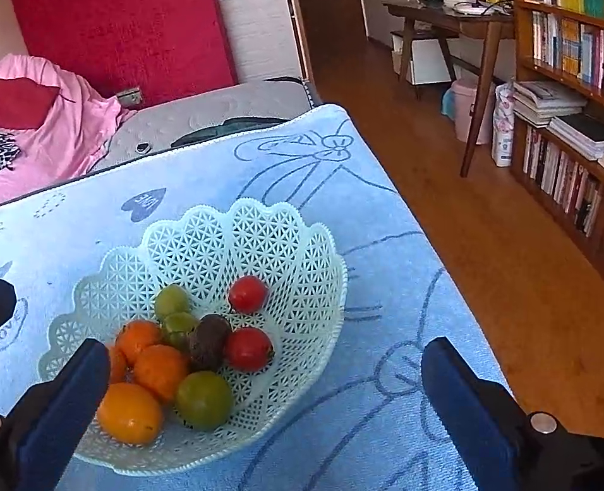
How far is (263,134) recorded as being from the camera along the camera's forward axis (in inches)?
22.44

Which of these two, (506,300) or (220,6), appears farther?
(220,6)

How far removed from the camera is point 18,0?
223.6 centimetres

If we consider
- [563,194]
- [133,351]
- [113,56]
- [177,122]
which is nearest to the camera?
[133,351]

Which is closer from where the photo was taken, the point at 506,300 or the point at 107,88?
the point at 506,300

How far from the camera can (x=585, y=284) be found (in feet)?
3.650

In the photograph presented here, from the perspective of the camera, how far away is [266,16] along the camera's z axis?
9.633 feet

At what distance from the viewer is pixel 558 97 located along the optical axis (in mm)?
1248

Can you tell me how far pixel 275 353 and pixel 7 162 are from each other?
1.441m

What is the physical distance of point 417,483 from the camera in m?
0.175

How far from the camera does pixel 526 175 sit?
1621 millimetres

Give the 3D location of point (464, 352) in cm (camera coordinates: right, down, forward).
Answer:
(10.8, 7.0, 23.6)

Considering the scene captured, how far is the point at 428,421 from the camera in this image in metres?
0.204

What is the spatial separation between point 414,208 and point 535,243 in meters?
0.545

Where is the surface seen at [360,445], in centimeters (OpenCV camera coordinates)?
(3.5, 11.3, 19.8)

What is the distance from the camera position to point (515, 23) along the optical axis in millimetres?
1278

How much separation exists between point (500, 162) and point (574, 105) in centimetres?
54.8

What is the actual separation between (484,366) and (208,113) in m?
1.896

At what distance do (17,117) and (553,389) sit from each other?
2347 mm

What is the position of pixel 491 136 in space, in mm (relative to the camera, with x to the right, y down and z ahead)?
(1032, -570, 1865)

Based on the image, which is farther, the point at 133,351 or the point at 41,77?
the point at 41,77

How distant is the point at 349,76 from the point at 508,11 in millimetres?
2207

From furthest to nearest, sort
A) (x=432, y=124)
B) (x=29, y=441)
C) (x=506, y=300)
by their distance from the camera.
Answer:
(x=432, y=124)
(x=506, y=300)
(x=29, y=441)
